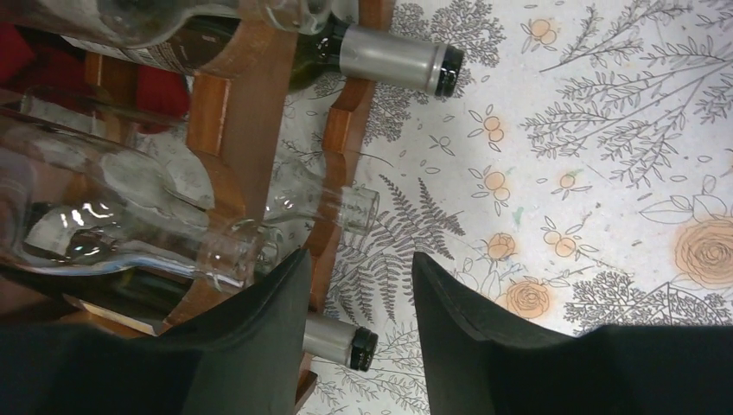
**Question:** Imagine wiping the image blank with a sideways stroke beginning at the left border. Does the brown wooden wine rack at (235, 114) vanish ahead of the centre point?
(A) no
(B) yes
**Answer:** (B)

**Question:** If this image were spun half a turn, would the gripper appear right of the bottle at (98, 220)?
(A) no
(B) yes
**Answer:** (A)

